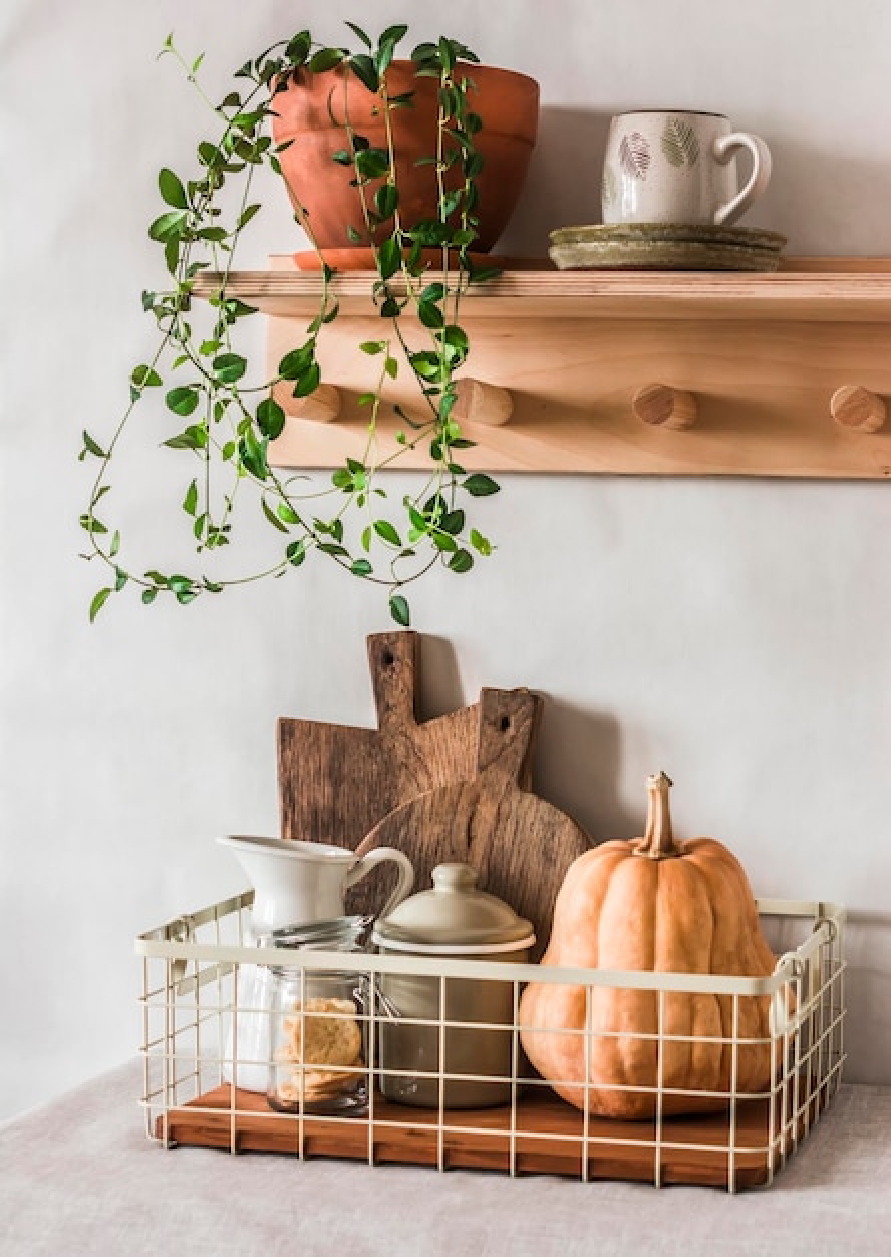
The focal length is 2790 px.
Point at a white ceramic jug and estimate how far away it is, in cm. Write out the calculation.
Location: (279, 906)
Endpoints: (223, 1075), (324, 844)
Size in the image = √((324 - 223)² + (1075 - 844)²) = 252 px
Real size ≈ 14.6 cm
Depth = focal length × real size / size in the image = 2790 × 14.6 / 252 = 161.6 cm
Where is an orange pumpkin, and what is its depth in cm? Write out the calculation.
Location: (653, 934)
Endpoints: (633, 1115), (669, 782)
Size in the image = √((669 - 633)² + (1115 - 782)²) = 335 px
Real size ≈ 18.8 cm
Depth = focal length × real size / size in the image = 2790 × 18.8 / 335 = 156.6 cm
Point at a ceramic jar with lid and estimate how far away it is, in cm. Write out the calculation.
Location: (442, 1007)
Endpoints: (444, 1107), (458, 864)
Size in the image = √((458 - 444)² + (1107 - 864)²) = 243 px
Real size ≈ 13.9 cm
Depth = focal length × real size / size in the image = 2790 × 13.9 / 243 = 159.6 cm
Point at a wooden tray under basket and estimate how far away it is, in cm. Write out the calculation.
Location: (504, 1141)
Endpoints: (155, 1129), (787, 1147)
Size in the image = √((787 - 155)² + (1147 - 1129)²) = 632 px
Real size ≈ 34.9 cm
Depth = focal length × real size / size in the image = 2790 × 34.9 / 632 = 154.1 cm
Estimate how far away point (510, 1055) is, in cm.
161.5
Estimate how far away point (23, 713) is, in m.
1.835
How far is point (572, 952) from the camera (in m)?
1.577
